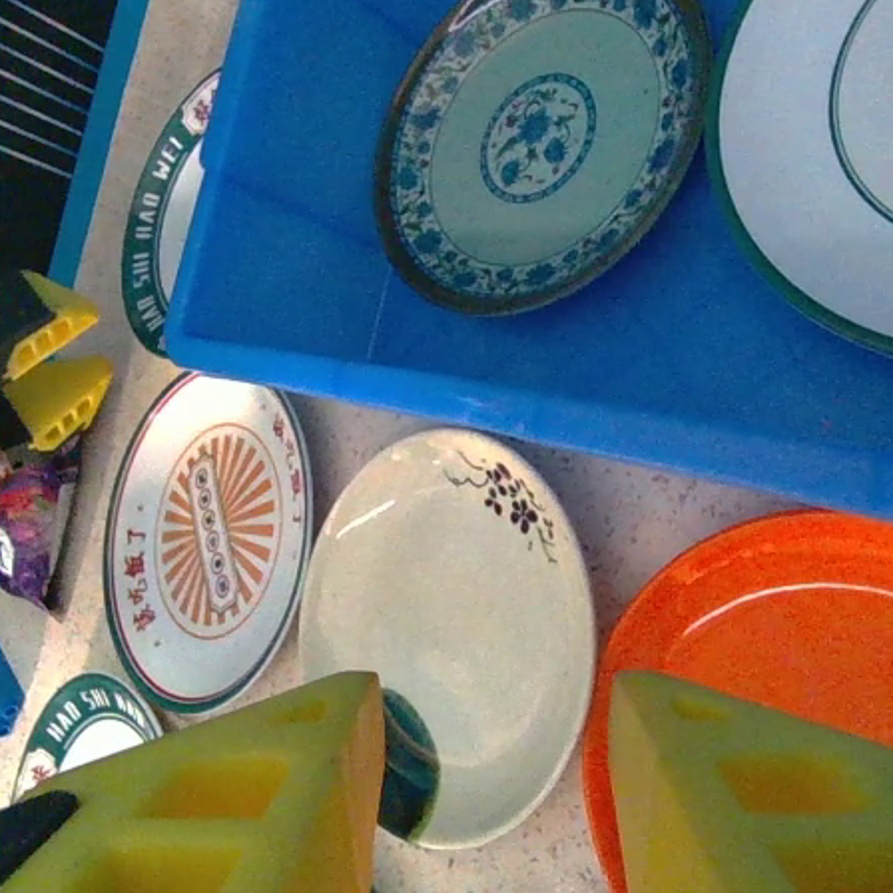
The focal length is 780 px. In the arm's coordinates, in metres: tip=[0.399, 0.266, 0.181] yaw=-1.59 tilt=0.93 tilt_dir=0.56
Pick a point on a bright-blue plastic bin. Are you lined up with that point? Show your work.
Bright-blue plastic bin: at (676, 363)
Where the gripper would land, going straight down: (841, 670)
Offset right in the image ≈ -0.039 m
Offset up in the image ≈ 0.099 m
Image right, in the arm's axes = (cos(yaw), sin(yaw)) = (cos(-1.59), sin(-1.59)) = (-0.019, -1.000)
Image up, in the arm's axes = (-sin(yaw), cos(yaw)) = (1.000, -0.019)
Move = offset right · image right + offset up · image up = -0.039 · (-0.019, -1.000) + 0.099 · (1.000, -0.019) = (0.100, 0.037) m
New position = tip + move = (0.399, 0.266) + (0.100, 0.037) = (0.499, 0.303) m
Distance to move = √(0.100² + 0.037²) = 0.107 m
Lined up (within 0.02 m)? 0.107 ≥ 0.02, so no
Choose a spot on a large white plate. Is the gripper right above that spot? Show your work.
Large white plate: at (447, 575)
Where the gripper would land, going straight down: (841, 670)
Offset right in the image ≈ -0.146 m
Offset up in the image ≈ 0.035 m
Image right, in the arm's axes = (cos(yaw), sin(yaw)) = (cos(-1.59), sin(-1.59)) = (-0.019, -1.000)
Image up, in the arm's axes = (-sin(yaw), cos(yaw)) = (1.000, -0.019)
Move = offset right · image right + offset up · image up = -0.146 · (-0.019, -1.000) + 0.035 · (1.000, -0.019) = (0.038, 0.145) m
New position = tip + move = (0.399, 0.266) + (0.038, 0.145) = (0.437, 0.411) m
Distance to move = √(0.038² + 0.145²) = 0.150 m
Lined up (within 0.02 m)? 0.150 ≥ 0.02, so no
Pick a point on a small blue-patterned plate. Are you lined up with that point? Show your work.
Small blue-patterned plate: at (545, 126)
Where the gripper would land, going straight down: (841, 670)
Offset right in the image ≈ -0.081 m
Offset up in the image ≈ 0.205 m
Image right, in the arm's axes = (cos(yaw), sin(yaw)) = (cos(-1.59), sin(-1.59)) = (-0.019, -1.000)
Image up, in the arm's axes = (-sin(yaw), cos(yaw)) = (1.000, -0.019)
Move = offset right · image right + offset up · image up = -0.081 · (-0.019, -1.000) + 0.205 · (1.000, -0.019) = (0.207, 0.077) m
New position = tip + move = (0.399, 0.266) + (0.207, 0.077) = (0.606, 0.343) m
Distance to move = √(0.207² + 0.077²) = 0.221 m
Lined up (within 0.02 m)? 0.221 ≥ 0.02, so no
